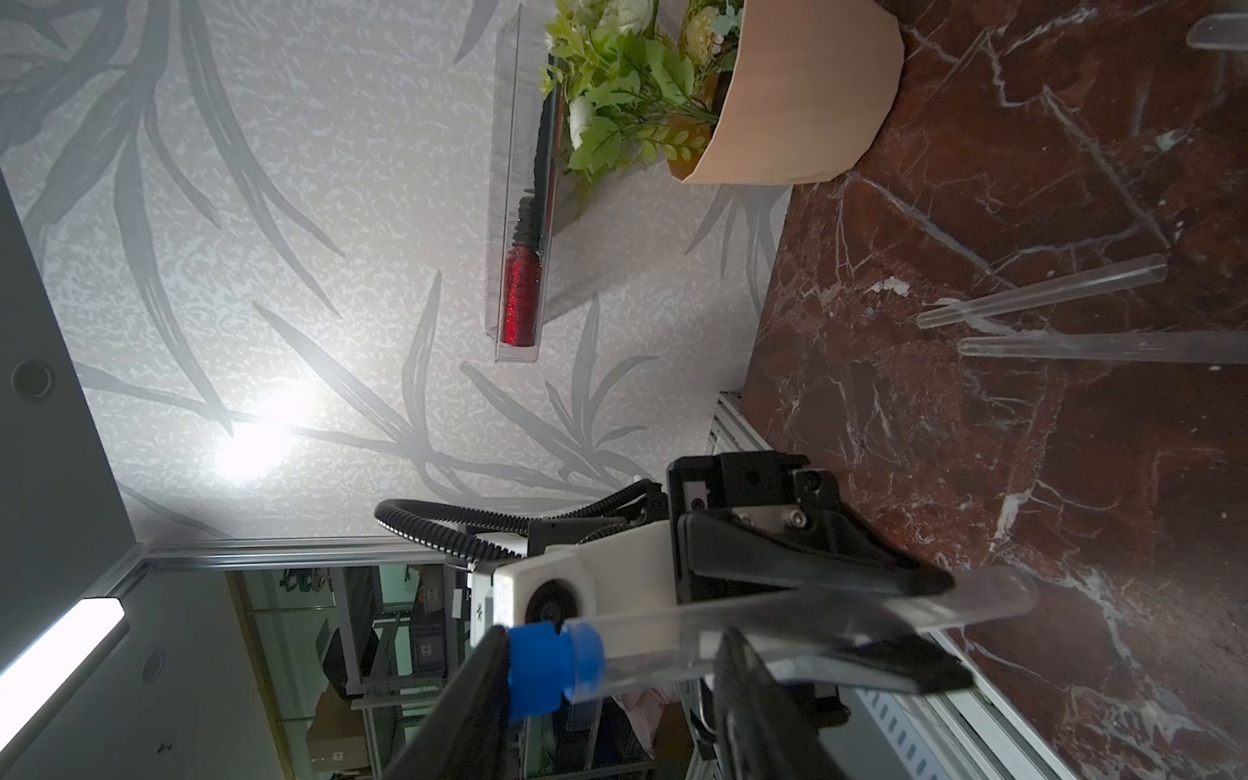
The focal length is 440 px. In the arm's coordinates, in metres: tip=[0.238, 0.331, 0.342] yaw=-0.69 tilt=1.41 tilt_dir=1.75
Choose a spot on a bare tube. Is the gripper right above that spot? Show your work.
Bare tube: at (1089, 285)
Where the gripper would land: (897, 626)
Error right in the picture: about -0.085 m (measured in the arm's xy plane; from this camera angle, the point appears right of the landing spot)
Error up in the picture: about 0.154 m
Picture right, in the arm's axes = (cos(yaw), sin(yaw)) = (cos(-0.69), sin(-0.69)) = (0.771, -0.637)
Picture up, in the arm's axes = (-sin(yaw), cos(yaw)) = (0.637, 0.771)
Move = error right * picture right + error up * picture up = -0.085 * (0.771, -0.637) + 0.154 * (0.637, 0.771) = (0.033, 0.173) m
New position = tip + move = (0.238, 0.331) + (0.033, 0.173) = (0.271, 0.504) m
Length of the move = sqrt(0.033^2 + 0.173^2) = 0.176 m
Lined up (within 0.02 m)? 0.176 >= 0.02, so no
